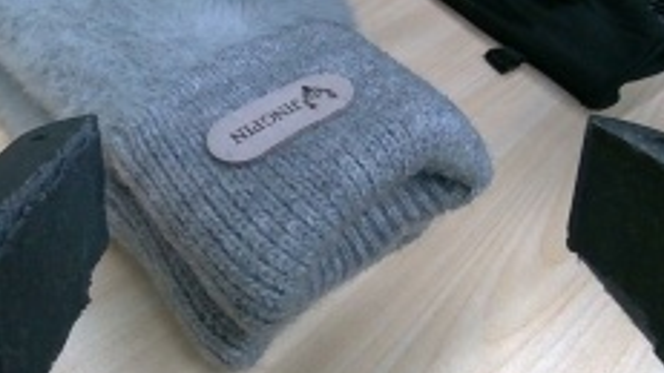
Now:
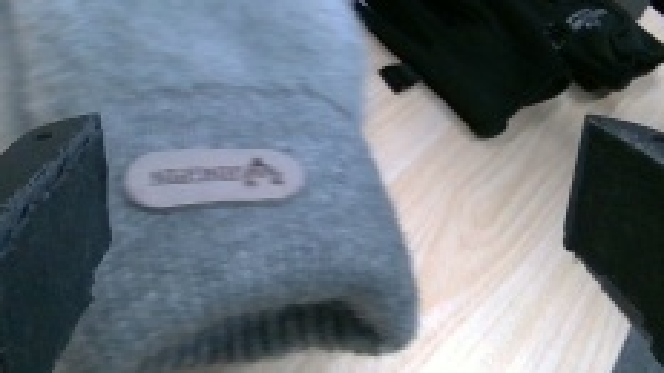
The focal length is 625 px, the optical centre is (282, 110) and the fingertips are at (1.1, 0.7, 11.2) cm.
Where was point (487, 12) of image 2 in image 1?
out of view
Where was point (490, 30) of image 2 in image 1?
[590, 9]
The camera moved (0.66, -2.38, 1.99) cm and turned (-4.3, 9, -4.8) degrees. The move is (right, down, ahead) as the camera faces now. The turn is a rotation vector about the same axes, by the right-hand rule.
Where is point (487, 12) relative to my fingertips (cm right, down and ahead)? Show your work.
Match in image 1: out of view, so can't triangulate
Depth ≈ 31.9 cm
Right of the camera = (x - centre x) · depth / focal length = (487 - 282) · 31.9 / 625 = 10.5 cm
Down from the camera = (y - centre y) · depth / focal length = (12 - 110) · 31.9 / 625 = -5.0 cm
Offset = (right, down, depth) - fingertips = (10.5, -5.0, 31.9) - (1.1, 0.7, 11.2) = (9.4, -5.7, 20.7) cm
Would the fingertips close on that exact spot? no
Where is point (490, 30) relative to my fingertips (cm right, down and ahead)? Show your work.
Match in image 1: (590, 9)
Lens distortion: small
Without the rotation = (590, 9) rotated by (4.3, -9, 4.8) degrees = (488, -11)
Shift in y = -11 - 30 = -41 px
Pixels from centre = -11 - 110 = -121 px
Depth = (focal length · move down - pixels from centre · move ahead) / shift = (625 · (-2.38) - (-121) · 1.99) / (-41) = (-1487.5 - (-240.79)) / (-41) = -1246.71 / (-41) = 30.4 cm
Right of the camera = (x - centre x) · depth / focal length = (490 - 282) · 30.4 / 625 = 10.1 cm
Down from the camera = (y - centre y) · depth / focal length = (30 - 110) · 30.4 / 625 = -3.9 cm
Offset = (right, down, depth) - fingertips = (10.1, -3.9, 30.4) - (1.1, 0.7, 11.2) = (9.0, -4.6, 19.2) cm
Would the fingertips close on that exact spot? no
